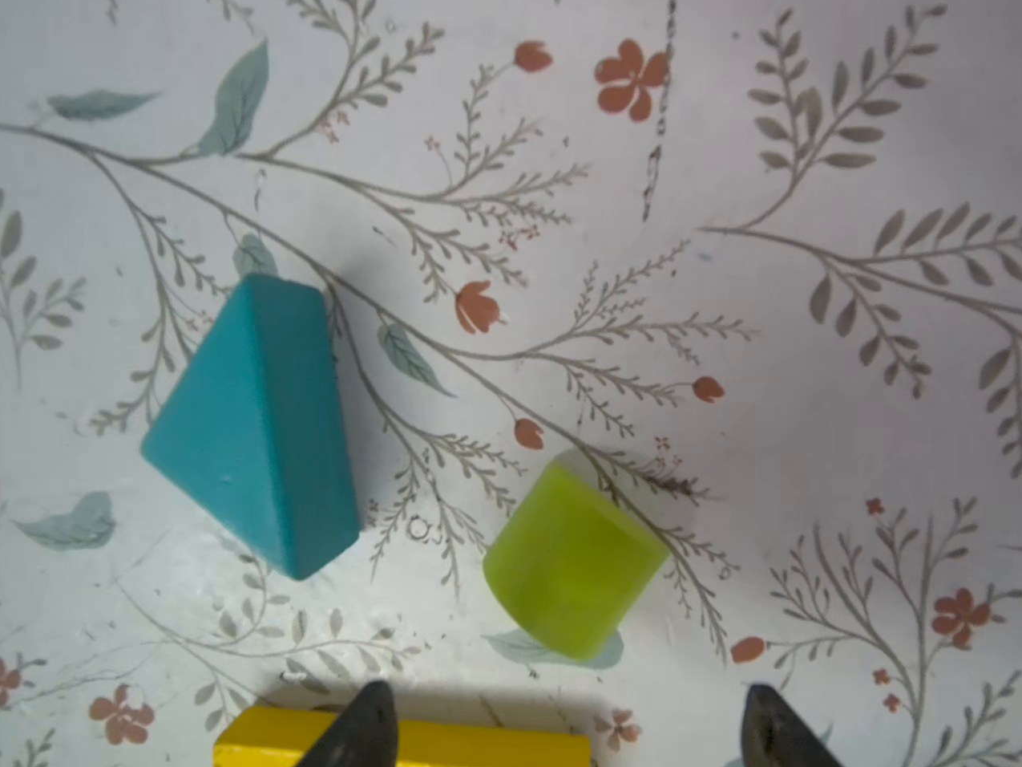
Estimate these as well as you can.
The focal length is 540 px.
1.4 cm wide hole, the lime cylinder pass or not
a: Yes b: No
b
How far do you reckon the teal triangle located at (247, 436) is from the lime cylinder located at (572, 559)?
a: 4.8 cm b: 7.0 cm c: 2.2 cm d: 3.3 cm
b
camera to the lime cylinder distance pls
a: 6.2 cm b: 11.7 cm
b
